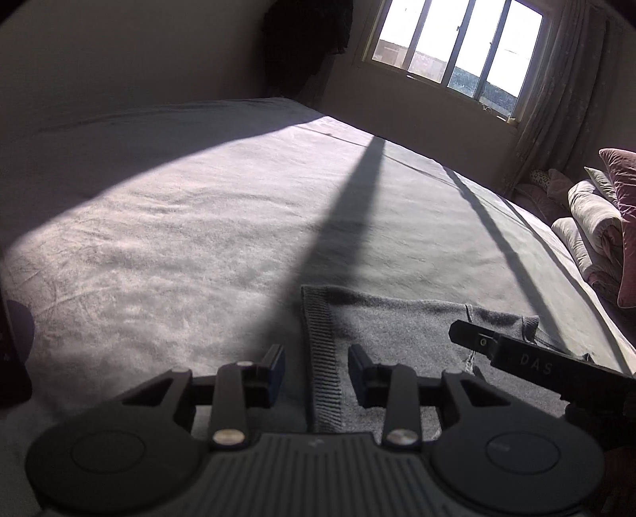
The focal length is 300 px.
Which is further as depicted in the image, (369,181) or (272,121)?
(272,121)

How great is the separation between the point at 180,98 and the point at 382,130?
1.520 m

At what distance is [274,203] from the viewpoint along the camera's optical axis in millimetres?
352

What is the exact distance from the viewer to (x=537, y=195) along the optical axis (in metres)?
1.438

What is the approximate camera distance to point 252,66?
157.9 centimetres

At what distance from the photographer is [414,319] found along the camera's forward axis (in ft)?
0.838

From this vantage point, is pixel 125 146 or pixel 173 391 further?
pixel 125 146

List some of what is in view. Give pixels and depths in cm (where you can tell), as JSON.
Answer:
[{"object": "grey knit sweater", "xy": [406, 334], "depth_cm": 23.7}, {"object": "window", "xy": [457, 44]}, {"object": "pale sheet", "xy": [179, 239], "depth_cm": 24.8}]

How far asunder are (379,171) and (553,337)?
1.714ft

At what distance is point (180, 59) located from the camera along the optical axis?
42.21 inches

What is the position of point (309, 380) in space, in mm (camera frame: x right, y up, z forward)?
(-4, -62, 177)

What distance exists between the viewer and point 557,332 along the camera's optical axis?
12.98 inches

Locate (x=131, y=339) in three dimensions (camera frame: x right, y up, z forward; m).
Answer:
(-0.114, -0.037, 0.157)

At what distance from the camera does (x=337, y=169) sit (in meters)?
0.563

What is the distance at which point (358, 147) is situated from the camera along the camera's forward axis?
0.841 meters

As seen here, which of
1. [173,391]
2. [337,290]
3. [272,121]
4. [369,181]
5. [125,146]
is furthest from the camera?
[272,121]

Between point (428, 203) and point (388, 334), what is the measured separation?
0.440 metres
